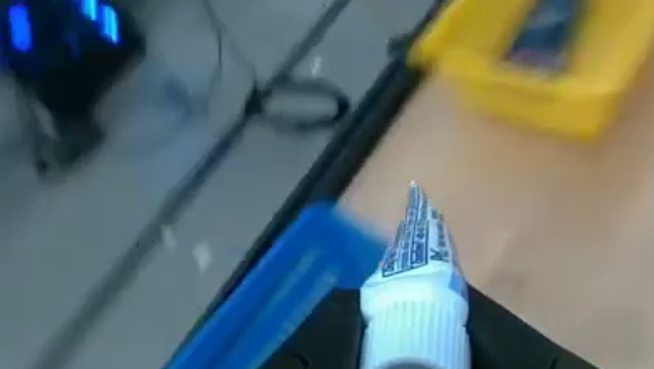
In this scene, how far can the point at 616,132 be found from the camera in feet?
0.97

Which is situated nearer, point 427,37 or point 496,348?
point 496,348

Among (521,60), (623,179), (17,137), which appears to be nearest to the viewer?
(623,179)

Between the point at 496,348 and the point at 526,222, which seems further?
the point at 526,222

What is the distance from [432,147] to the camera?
34.5cm

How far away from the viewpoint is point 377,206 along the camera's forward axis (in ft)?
1.10

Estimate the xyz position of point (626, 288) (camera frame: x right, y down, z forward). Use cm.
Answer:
(14.3, 4.9, 24.7)

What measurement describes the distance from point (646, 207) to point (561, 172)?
48 mm

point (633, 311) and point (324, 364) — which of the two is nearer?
point (324, 364)

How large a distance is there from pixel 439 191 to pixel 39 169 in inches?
68.60

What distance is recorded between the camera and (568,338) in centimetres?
24.5

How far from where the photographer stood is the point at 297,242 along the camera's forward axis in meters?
0.28

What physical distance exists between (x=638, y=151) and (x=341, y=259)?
0.17 meters

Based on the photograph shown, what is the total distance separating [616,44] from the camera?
12.77 inches

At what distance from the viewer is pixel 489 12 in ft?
1.13

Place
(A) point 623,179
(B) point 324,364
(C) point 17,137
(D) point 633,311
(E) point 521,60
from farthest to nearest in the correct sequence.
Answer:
(C) point 17,137 → (E) point 521,60 → (A) point 623,179 → (D) point 633,311 → (B) point 324,364

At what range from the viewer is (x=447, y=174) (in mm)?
328

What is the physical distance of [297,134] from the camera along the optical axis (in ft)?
4.63

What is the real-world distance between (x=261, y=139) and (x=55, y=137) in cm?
68.3

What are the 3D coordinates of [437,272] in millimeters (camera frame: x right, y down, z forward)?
(19, 15, 90)

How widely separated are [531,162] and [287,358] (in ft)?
0.88

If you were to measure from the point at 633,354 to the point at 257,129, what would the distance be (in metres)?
1.30

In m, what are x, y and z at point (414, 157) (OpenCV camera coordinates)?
(0.057, -0.017, 0.346)
